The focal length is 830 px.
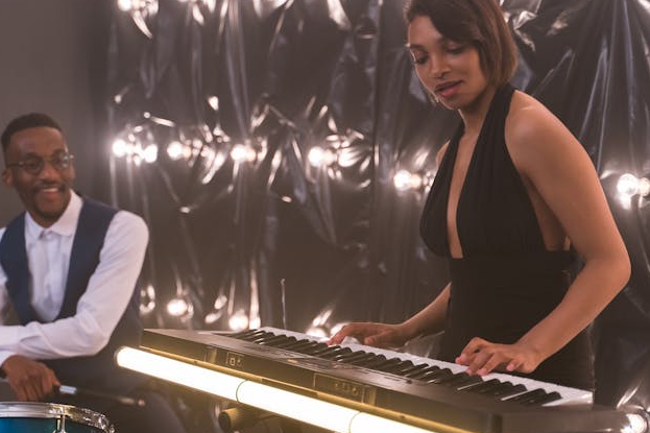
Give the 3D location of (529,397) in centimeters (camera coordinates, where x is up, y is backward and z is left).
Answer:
(-31, -144, -36)

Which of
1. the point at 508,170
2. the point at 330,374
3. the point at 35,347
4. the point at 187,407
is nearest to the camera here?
the point at 330,374

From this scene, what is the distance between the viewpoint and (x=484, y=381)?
1520 millimetres

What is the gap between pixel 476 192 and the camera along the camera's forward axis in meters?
1.94

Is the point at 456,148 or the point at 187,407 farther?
the point at 187,407

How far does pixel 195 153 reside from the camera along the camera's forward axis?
4169mm

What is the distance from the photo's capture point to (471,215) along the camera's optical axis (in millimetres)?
1933

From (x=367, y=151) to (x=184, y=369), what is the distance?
1726 millimetres

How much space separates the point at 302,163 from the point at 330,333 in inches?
30.1

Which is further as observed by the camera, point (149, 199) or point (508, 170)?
point (149, 199)

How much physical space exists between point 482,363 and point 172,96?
3.06 m

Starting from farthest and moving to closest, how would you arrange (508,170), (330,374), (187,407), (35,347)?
(187,407) > (35,347) > (508,170) > (330,374)

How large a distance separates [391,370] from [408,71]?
187 cm

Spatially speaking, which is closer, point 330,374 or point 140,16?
point 330,374

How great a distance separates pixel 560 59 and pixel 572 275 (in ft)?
2.38

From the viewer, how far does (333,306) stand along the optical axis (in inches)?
140

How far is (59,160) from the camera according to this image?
12.0ft

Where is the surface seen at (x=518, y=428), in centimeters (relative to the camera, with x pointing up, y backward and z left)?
(-33, -130, -30)

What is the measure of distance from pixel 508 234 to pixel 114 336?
218cm

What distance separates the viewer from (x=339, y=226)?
3550 mm

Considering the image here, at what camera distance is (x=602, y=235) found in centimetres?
175

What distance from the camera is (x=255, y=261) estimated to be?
3.89 meters

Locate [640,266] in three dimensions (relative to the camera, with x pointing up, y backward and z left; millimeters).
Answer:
(-156, -2583, -984)
